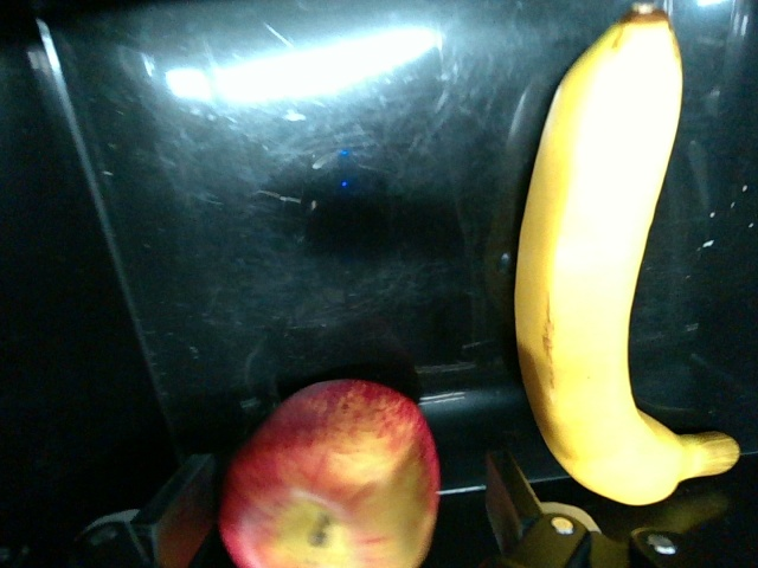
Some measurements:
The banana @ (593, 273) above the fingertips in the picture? Yes.
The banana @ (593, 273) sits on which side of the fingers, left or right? To line up with the banana @ (593, 273), the gripper must shift right.
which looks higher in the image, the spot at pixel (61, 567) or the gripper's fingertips In the image, the gripper's fingertips appear higher than the spot at pixel (61, 567).
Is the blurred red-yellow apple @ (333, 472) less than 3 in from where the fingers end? Yes
